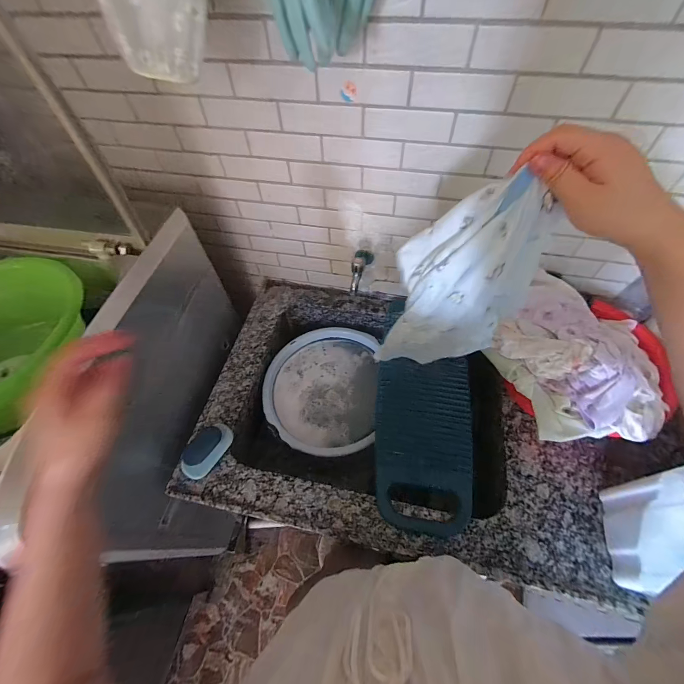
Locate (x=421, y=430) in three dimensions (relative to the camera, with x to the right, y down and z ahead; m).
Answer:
(0.169, 0.186, 0.663)

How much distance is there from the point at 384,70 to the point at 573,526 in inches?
33.48

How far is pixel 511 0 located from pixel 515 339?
49.1 centimetres

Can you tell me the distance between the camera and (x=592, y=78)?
1.443 feet

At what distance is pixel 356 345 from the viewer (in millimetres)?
921

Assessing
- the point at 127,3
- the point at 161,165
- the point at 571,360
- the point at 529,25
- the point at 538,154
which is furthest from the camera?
the point at 161,165

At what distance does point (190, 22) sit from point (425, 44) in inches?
12.15

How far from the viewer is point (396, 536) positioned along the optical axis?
584mm

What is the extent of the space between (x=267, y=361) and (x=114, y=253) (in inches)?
16.53

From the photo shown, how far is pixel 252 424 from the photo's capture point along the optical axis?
794 mm

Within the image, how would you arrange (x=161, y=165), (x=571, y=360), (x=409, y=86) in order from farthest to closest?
1. (x=161, y=165)
2. (x=571, y=360)
3. (x=409, y=86)

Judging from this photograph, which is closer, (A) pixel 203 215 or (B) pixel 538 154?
(B) pixel 538 154

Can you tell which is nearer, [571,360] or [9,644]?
[9,644]

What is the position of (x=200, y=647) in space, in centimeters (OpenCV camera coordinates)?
(-52.4, 113.5, 116.9)

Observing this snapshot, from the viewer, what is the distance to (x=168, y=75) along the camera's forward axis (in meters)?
0.393

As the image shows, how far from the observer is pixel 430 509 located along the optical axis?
606 mm

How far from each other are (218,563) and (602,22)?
1.748 m

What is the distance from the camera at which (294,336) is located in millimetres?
934

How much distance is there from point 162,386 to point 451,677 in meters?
0.638

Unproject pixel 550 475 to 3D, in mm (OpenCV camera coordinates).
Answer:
(421, 268, 634)

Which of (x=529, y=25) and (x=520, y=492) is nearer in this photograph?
(x=529, y=25)

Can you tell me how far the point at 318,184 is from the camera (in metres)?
0.659

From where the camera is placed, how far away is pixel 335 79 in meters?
0.499
